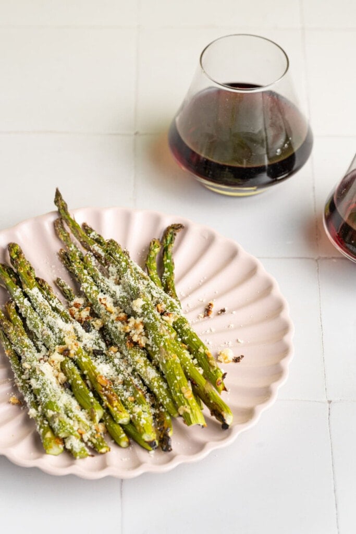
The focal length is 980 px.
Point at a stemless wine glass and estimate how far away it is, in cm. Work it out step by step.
Pixel: (240, 119)
Opposite edges: (237, 194), (245, 34)
Size in the image = sqrt((245 - 237)^2 + (194 - 34)^2) = 160 px
Actual size: about 12.0 cm
Distance from the camera = focal length * actual size / size in the image = 980 * 12.0 / 160 = 73.5 cm
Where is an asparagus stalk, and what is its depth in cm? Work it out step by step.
Pixel: (162, 357)
Opposite edges: (70, 252), (204, 423)
Size in the image = sqrt((204 - 70)^2 + (423 - 252)^2) = 217 px
Actual size: about 14.0 cm
Distance from the camera = focal length * actual size / size in the image = 980 * 14.0 / 217 = 63.2 cm
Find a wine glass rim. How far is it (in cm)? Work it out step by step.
Pixel: (251, 88)
Opposite edges: (199, 61), (287, 68)
Size in the image = sqrt((287 - 199)^2 + (68 - 61)^2) = 88 px
Actual size: about 6.4 cm
Distance from the camera = focal length * actual size / size in the image = 980 * 6.4 / 88 = 71.3 cm
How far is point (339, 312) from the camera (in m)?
0.726
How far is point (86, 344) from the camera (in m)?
0.651
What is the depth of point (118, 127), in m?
0.840
